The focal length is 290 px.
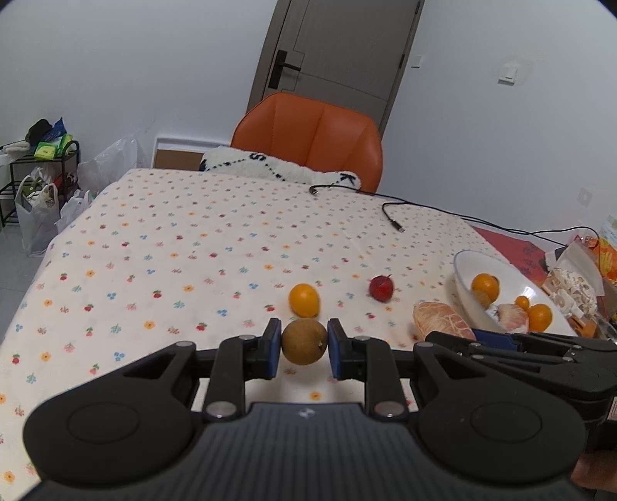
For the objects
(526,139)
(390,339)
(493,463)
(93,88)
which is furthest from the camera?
(93,88)

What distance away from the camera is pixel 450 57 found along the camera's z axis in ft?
3.726

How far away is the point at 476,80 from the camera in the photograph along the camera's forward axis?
1.011 meters

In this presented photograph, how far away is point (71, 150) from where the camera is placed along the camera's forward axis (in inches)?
44.54

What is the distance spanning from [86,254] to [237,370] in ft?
0.731

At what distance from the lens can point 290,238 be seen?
33.0 centimetres

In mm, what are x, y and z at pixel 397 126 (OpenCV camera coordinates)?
(569, -827, 1614)

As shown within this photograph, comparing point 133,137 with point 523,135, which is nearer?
point 523,135

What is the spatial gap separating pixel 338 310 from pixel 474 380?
18.2cm

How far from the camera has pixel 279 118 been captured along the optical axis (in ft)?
2.802

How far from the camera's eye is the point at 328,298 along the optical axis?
0.256 metres

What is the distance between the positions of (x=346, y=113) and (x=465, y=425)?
99.2 cm

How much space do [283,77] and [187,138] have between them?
648 millimetres

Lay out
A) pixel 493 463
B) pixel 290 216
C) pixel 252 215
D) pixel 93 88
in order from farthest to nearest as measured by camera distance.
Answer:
pixel 93 88, pixel 290 216, pixel 252 215, pixel 493 463

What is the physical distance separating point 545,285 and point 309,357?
0.580m

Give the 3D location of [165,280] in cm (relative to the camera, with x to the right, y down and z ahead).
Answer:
(-11.6, 1.9, 21.5)

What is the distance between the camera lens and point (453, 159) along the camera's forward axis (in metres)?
1.206

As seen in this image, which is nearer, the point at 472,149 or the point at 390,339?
the point at 390,339

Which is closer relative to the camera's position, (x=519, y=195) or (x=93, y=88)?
(x=519, y=195)

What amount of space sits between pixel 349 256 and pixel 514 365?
232mm

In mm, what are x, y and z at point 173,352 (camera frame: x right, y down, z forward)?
(-48, 34, 90)

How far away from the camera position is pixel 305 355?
0.137 meters

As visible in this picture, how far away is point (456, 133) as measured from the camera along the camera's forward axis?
117.5 centimetres
